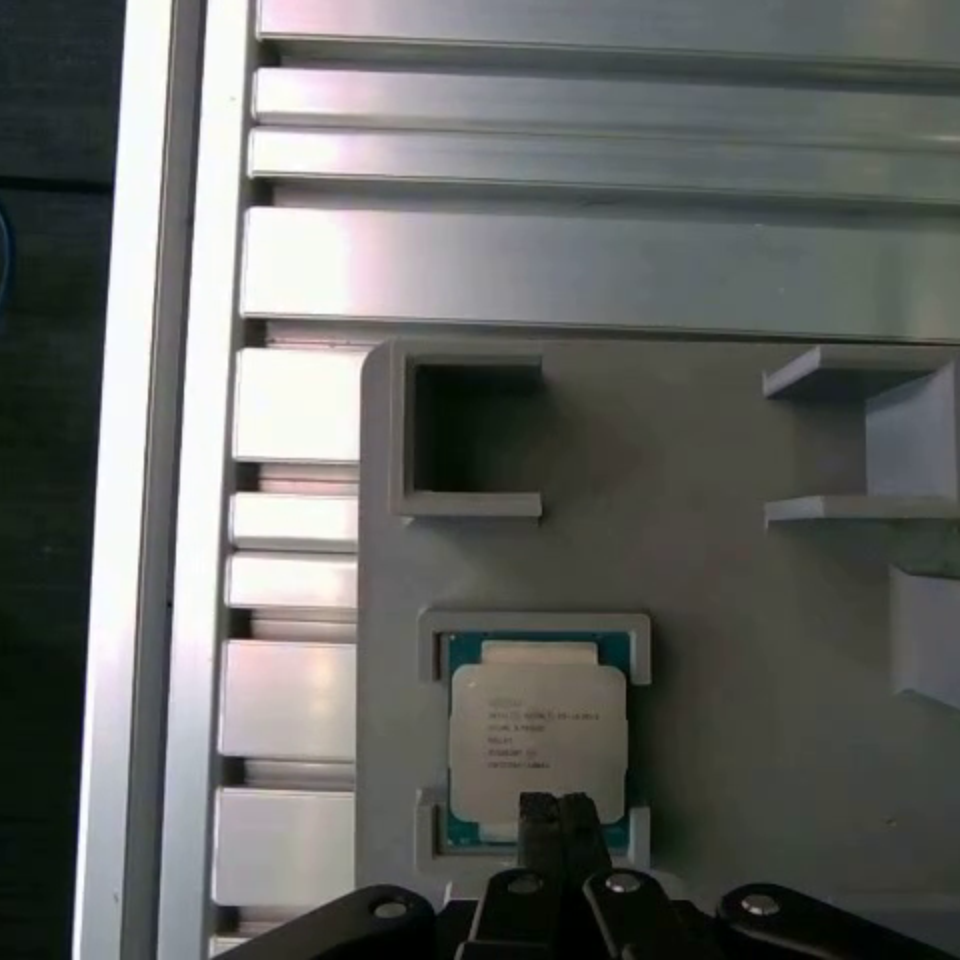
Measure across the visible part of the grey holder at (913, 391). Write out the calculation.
Physical size ~ 3.8 cm
Opposite edges: (864, 348), (866, 518)
Size in the image = sqrt((866 - 864)**2 + (518 - 348)**2) = 170 px
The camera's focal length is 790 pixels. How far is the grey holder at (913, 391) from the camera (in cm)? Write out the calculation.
Distance = focal length * physical size / size in the image = 790 * 3.8 / 170 = 17.7 cm
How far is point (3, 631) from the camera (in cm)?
105.7
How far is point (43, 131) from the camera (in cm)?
108.4
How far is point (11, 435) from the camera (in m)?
1.070
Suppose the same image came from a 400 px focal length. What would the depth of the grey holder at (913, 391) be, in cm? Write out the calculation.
Distance = focal length * physical size / size in the image = 400 * 3.8 / 170 = 8.9 cm
